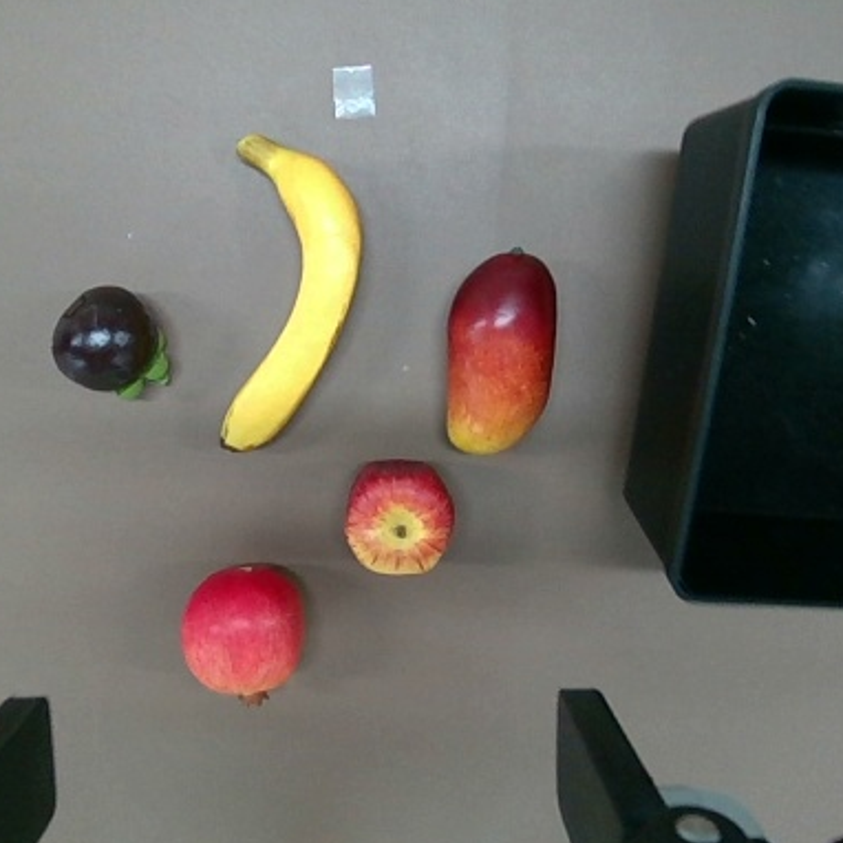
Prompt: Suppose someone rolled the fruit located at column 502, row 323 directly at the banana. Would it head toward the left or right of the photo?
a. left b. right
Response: a

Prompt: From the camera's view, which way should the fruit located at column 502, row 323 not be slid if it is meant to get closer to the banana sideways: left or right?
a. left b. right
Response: b

